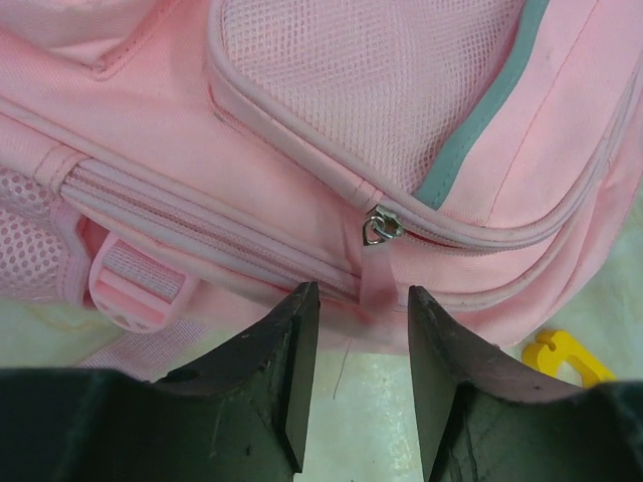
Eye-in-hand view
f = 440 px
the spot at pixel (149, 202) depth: 13.8 centimeters
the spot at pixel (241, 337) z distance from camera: 9.8 centimeters
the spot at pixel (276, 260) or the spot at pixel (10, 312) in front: The spot at pixel (276, 260)
